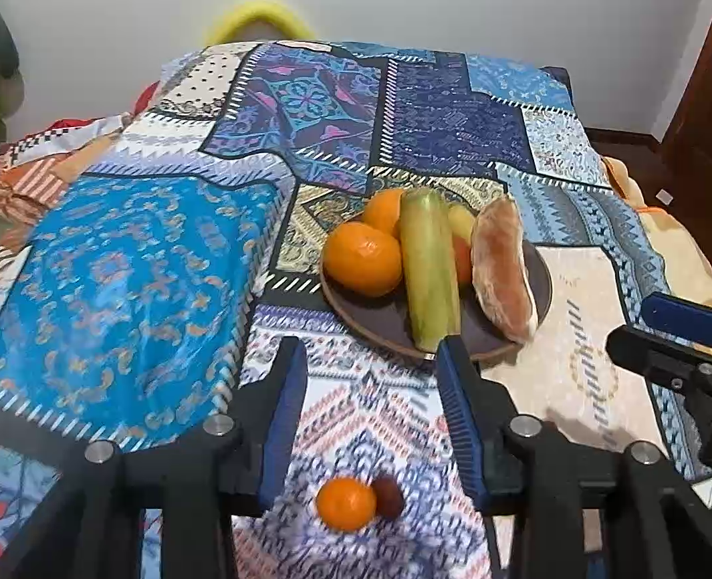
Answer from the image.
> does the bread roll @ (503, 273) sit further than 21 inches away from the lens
Nope.
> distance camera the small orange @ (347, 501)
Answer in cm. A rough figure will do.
The small orange @ (347, 501) sits about 21 centimeters away.
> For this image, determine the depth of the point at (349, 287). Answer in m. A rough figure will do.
Maybe 0.30 meters.
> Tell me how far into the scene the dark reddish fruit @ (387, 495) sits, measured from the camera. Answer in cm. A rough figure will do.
About 22 centimeters.
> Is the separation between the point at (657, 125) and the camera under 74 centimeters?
Nope.
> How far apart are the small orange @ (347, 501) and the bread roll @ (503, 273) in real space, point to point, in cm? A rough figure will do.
Close to 18 centimeters.
